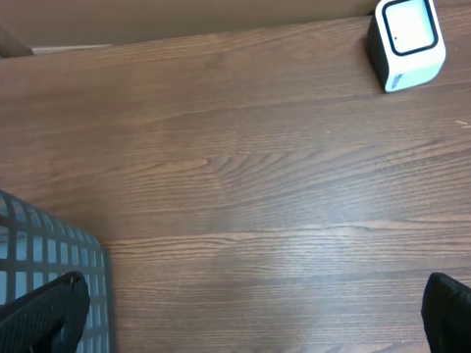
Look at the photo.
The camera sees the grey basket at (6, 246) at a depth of 10.6 inches.
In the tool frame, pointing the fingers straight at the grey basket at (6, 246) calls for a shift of 8.2 inches to the left and 3.9 inches down.
